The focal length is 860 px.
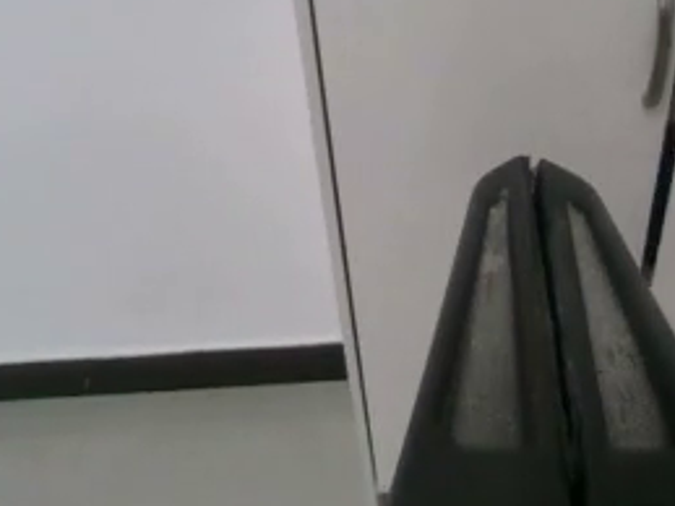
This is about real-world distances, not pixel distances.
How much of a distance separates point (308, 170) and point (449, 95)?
35.7 cm

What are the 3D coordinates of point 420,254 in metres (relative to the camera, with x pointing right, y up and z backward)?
(0.059, -0.001, -0.607)

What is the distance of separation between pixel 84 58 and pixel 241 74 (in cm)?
13.4

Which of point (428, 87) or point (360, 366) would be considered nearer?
point (428, 87)

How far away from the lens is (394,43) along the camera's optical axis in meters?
0.490

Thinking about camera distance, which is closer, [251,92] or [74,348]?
[251,92]

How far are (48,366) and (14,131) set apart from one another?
0.325 m

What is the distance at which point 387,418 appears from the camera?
2.425 ft

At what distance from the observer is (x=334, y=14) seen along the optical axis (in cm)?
47.7

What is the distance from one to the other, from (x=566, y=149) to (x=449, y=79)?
96mm

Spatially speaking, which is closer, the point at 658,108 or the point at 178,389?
the point at 658,108

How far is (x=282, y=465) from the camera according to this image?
998 mm

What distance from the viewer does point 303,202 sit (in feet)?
2.912

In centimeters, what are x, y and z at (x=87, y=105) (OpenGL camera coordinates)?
(-22.4, 13.5, -81.9)

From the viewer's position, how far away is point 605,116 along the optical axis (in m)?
0.526

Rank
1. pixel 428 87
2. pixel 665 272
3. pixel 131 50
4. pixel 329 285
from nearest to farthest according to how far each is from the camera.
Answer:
pixel 428 87
pixel 665 272
pixel 131 50
pixel 329 285

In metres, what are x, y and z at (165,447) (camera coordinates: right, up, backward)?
(-0.192, -0.221, -1.031)

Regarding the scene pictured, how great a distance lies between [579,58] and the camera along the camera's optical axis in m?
0.498

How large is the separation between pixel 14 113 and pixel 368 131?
1.416 feet

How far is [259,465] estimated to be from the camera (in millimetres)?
1001

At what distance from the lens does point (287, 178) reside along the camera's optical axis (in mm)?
869

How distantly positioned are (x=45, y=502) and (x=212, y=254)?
33.2 cm

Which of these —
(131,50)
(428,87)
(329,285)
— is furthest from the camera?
(329,285)
